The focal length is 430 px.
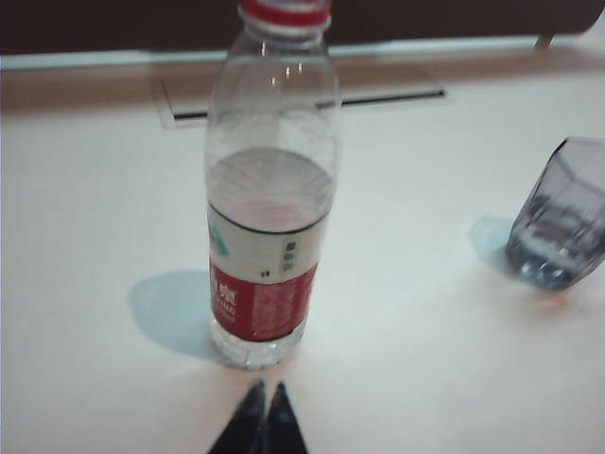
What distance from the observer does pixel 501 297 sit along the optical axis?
35.5cm

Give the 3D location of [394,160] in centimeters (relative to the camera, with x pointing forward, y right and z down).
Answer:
(47.8, 9.4, -7.6)

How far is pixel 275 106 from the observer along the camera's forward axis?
16.2cm

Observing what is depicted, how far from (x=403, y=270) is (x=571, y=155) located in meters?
0.164

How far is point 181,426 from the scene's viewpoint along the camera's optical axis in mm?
251

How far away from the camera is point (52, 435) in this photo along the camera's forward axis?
0.238m

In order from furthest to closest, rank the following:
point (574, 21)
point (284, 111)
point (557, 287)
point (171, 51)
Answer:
point (574, 21)
point (171, 51)
point (557, 287)
point (284, 111)

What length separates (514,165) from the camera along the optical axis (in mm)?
502

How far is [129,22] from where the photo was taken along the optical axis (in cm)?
51.2

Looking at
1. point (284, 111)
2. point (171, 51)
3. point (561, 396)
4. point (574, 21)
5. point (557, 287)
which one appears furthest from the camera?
point (574, 21)

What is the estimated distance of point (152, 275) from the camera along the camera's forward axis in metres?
0.325

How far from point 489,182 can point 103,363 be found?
405 millimetres

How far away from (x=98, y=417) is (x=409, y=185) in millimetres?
338

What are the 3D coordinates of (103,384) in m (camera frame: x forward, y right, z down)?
(0.263, -0.126, 0.095)

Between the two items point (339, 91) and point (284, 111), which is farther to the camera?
point (339, 91)

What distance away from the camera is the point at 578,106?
2.095 feet

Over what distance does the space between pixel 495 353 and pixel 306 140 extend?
0.235 m

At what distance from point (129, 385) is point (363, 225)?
0.753 ft

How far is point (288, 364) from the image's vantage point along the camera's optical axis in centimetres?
28.8

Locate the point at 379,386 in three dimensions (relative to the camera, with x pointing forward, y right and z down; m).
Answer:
(0.285, 0.046, 0.105)

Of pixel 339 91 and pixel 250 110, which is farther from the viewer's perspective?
pixel 339 91

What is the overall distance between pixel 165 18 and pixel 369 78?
0.278 metres
